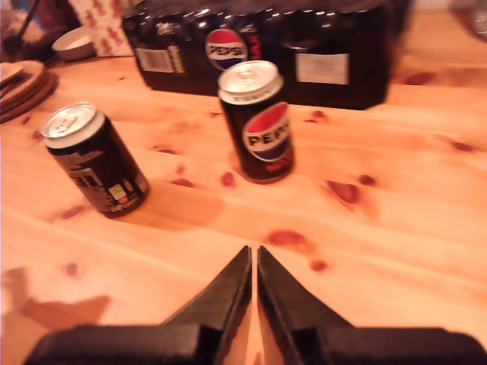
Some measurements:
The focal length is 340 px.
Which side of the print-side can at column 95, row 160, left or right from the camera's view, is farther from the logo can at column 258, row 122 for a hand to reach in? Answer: left
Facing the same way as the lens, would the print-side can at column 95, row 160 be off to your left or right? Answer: left
